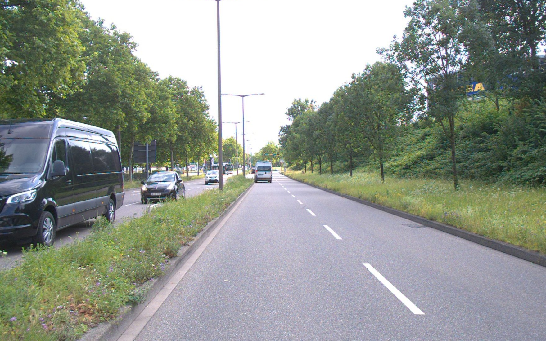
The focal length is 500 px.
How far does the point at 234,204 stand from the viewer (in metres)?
21.2

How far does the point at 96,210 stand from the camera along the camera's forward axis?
12471 mm

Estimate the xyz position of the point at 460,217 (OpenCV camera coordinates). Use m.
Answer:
(5.01, 1.19, 13.35)

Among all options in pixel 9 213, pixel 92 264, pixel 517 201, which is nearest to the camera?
pixel 92 264

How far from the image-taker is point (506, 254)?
375 inches

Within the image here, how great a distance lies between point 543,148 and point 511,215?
31.8ft

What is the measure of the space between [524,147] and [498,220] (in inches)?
605

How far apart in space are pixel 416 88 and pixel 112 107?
25.9 m

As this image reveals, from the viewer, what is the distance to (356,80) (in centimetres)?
3827

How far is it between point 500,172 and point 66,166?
688 inches

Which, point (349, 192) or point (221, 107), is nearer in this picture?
point (221, 107)

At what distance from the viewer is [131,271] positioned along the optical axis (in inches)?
242

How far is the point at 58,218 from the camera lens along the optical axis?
408 inches

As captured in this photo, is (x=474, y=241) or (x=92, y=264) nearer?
(x=92, y=264)

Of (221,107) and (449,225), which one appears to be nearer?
(449,225)

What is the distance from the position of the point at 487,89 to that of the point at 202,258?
26.7m

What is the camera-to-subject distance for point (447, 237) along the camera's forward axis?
11.9m

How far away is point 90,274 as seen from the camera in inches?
230

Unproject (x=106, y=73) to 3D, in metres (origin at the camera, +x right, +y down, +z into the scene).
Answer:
(-11.82, -6.59, 35.80)

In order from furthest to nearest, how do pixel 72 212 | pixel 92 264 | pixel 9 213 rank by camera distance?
pixel 72 212 → pixel 9 213 → pixel 92 264

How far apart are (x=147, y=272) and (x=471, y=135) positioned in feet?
105

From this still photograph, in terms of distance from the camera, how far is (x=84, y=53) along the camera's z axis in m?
22.9

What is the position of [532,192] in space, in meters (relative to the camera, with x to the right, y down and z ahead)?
(8.73, 0.72, 16.79)
